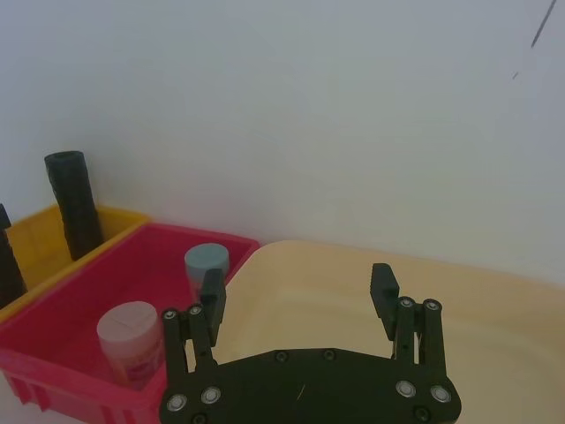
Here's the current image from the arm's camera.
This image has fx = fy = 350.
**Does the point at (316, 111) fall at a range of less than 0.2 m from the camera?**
no

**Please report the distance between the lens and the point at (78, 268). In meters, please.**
0.390 m

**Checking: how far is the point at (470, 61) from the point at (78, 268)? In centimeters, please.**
44.9 cm

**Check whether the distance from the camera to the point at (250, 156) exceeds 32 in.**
no

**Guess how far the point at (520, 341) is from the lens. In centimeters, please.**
35.9 cm

